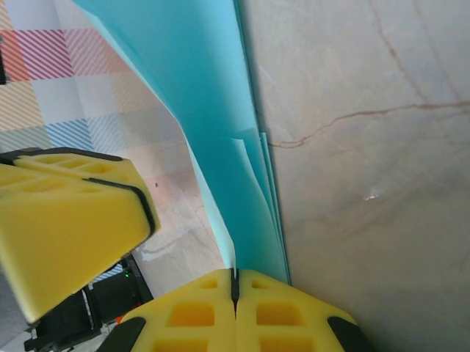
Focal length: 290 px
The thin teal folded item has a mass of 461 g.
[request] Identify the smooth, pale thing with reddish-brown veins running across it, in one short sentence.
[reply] It is a marble-look surface.
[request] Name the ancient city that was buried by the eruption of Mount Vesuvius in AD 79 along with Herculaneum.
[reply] Pompeii
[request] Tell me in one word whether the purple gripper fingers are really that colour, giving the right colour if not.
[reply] Yellow
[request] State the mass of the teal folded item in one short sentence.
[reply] The teal folded item has a mass of 461 g.
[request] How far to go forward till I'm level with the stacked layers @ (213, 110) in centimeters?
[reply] 1.6
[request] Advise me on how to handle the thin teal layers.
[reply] Pinch the edge gently, avoid creasing
